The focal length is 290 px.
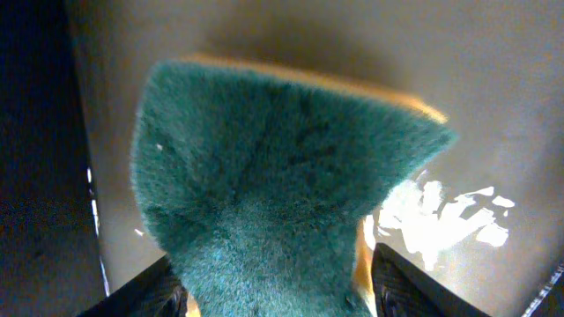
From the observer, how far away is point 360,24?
0.261 feet

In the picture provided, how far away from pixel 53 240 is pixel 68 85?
50 mm

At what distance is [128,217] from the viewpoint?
108 mm

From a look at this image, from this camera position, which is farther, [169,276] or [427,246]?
[427,246]

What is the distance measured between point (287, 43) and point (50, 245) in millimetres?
98

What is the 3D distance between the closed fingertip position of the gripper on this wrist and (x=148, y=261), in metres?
0.058

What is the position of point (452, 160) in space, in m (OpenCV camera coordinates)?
(0.056, 0.000, 0.094)

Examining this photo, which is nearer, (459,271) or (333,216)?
(333,216)

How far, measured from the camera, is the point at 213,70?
0.213 ft

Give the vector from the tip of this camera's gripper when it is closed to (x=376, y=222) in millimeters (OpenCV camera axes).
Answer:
(36, -10, 10)

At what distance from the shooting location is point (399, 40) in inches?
3.18

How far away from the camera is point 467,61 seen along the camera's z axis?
3.23 inches

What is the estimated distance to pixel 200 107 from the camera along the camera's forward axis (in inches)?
2.65

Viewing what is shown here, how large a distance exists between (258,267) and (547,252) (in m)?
0.111

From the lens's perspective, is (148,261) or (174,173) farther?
(148,261)

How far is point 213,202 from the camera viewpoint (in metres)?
0.073

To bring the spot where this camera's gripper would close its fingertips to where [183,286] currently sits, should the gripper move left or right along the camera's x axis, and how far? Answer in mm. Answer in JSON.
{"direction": "left", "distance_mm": 30}

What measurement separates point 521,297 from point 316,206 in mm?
109

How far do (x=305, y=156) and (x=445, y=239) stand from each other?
0.075 meters

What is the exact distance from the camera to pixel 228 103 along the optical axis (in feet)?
0.217

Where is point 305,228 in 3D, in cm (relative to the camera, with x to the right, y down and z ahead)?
(0.6, 1.8, 7.4)

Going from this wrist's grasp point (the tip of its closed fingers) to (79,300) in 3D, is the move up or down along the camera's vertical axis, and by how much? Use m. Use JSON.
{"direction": "down", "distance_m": 0.020}

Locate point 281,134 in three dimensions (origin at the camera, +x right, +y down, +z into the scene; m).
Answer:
(0.000, -0.006, 0.066)

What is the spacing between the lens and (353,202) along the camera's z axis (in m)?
0.070

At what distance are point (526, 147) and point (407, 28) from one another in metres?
0.056
